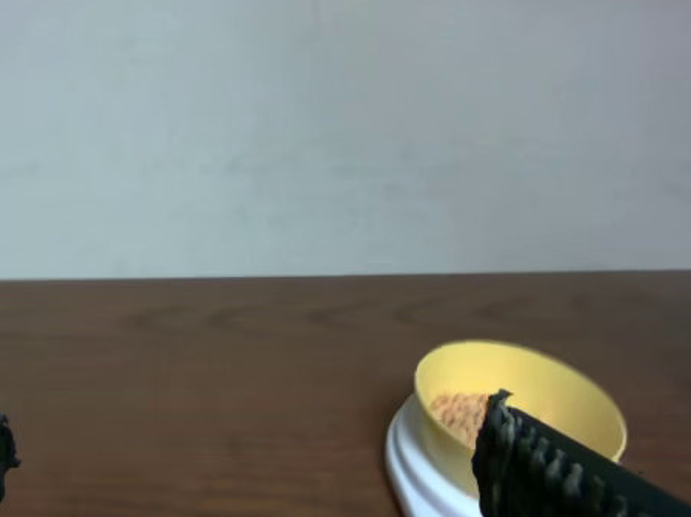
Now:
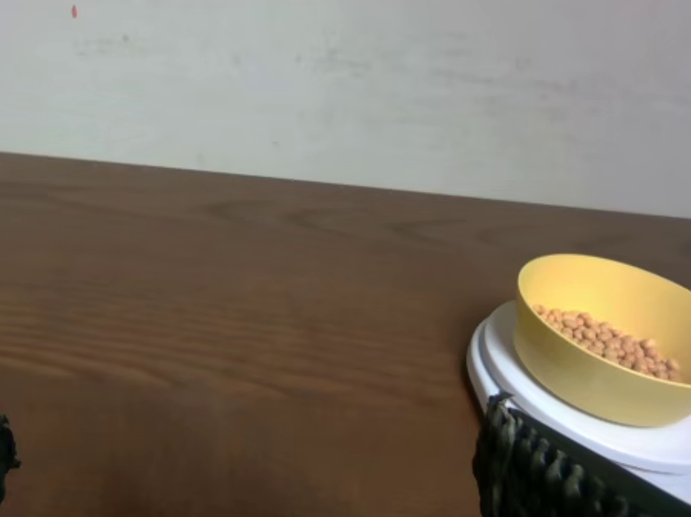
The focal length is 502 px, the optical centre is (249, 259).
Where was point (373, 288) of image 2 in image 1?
[294, 388]
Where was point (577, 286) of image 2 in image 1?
[474, 371]
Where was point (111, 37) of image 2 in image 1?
[20, 163]
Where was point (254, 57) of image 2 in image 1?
[163, 170]
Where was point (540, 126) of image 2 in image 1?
[434, 206]
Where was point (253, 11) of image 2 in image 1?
[156, 130]
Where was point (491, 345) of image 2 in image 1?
[404, 441]
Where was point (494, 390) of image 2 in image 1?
[409, 488]
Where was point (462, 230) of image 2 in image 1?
[377, 311]
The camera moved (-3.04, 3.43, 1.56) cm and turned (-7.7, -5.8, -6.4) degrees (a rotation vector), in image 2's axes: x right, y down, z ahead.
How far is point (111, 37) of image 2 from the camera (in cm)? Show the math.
Same point in image 1: (20, 163)
Lens distortion: small
With the camera's turn undone = (20, 163) rotated by (7.7, 5.8, 6.4) degrees = (87, 74)
Disparity in y = 74 − 37 = 37 px
Pixels from centre = 74 − 259 = -185 px
Depth = (focal length × move down − pixels from centre × move ahead) ÷ disparity = (502 × 3.43 − (-185) × 1.56) ÷ 37 = (1721.86 − (-288.6)) ÷ 37 = 2010.46 ÷ 37 = 54.3 cm
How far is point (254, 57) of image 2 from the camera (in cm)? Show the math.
Same point in image 1: (163, 170)
Lens distortion: small
With the camera's turn undone = (163, 170) rotated by (7.7, 5.8, 6.4) degrees = (227, 93)
Disparity in y = 93 − 57 = 36 px
Pixels from centre = 93 − 259 = -166 px
Depth = (focal length × move down − pixels from centre × move ahead) ÷ disparity = (502 × 3.43 − (-166) × 1.56) ÷ 36 = (1721.86 − (-258.96)) ÷ 36 = 1980.82 ÷ 36 = 55.0 cm
